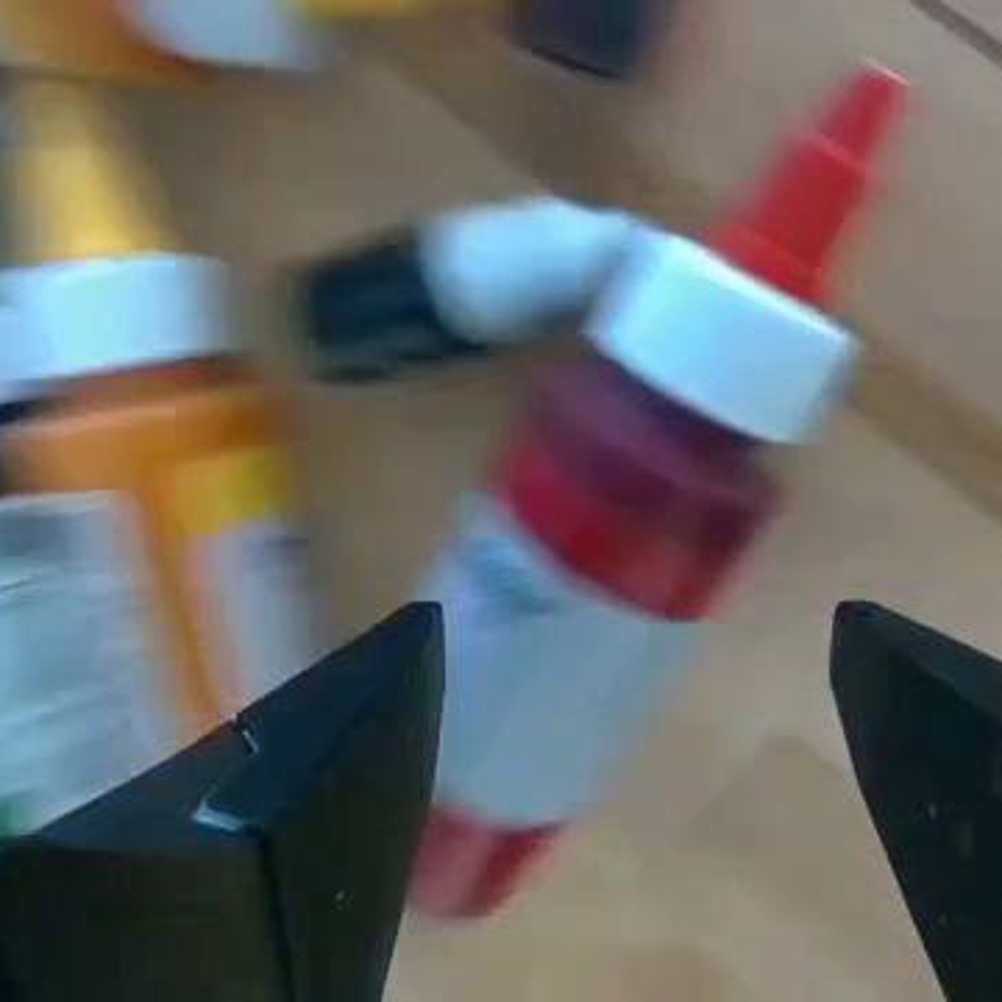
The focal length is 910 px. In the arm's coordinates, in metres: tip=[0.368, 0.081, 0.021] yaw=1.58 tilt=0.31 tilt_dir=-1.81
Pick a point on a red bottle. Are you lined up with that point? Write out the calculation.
Red bottle: at (594, 530)
Going straight down, the gripper lands at: (661, 654)
Error right in the image ≈ -0.007 m
Error up in the image ≈ 0.016 m
Image right, in the arm's axes = (cos(yaw), sin(yaw)) = (cos(1.58), sin(1.58)) = (-0.009, 1.000)
Image up, in the arm's axes = (-sin(yaw), cos(yaw)) = (-1.000, -0.009)
Move = error right × image right + error up × image up = -0.007 × (-0.009, 1.000) + 0.016 × (-1.000, -0.009) = (-0.016, -0.007) m
New position = tip + move = (0.368, 0.081) + (-0.016, -0.007) = (0.352, 0.074) m
Distance to move = √((-0.016)² + (-0.007)²) = 0.017 m
Lined up (within 0.02 m)? 0.017 < 0.02, so yes
